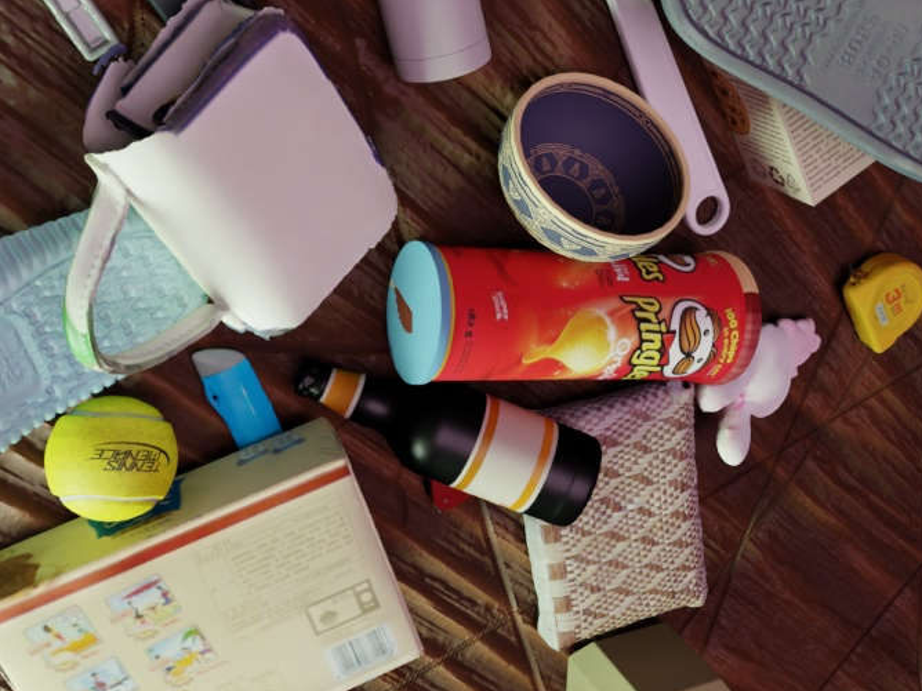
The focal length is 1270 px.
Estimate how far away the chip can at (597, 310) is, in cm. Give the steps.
Opposite edges: (386, 310), (762, 310)
Real size parallel to the image plane ≈ 22.6 cm
Size in pixels = 762 - 386 = 376 px
Distance from the camera = focal length · real size / size in pixels = 1270 · 22.6 / 376 = 76.3 cm
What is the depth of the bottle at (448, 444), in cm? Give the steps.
Opposite edges: (297, 372), (595, 486)
Real size parallel to the image plane ≈ 18.8 cm
Size in pixels = √((595 - 297)² + (486 - 372)²) = 319 px
Distance from the camera = focal length · real size / size in pixels = 1270 · 18.8 / 319 = 74.8 cm
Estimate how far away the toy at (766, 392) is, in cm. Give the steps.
Opposite edges: (810, 319), (718, 454)
Real size parallel to the image plane ≈ 11.3 cm
Size in pixels = √((810 - 718)² + (454 - 319)²) = 163 px
Distance from the camera = focal length · real size / size in pixels = 1270 · 11.3 / 163 = 88.0 cm
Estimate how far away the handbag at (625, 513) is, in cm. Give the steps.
Opposite edges: (615, 392), (615, 630)
Real size parallel to the image plane ≈ 16.1 cm
Size in pixels = 630 - 392 = 238 px
Distance from the camera = focal length · real size / size in pixels = 1270 · 16.1 / 238 = 85.9 cm
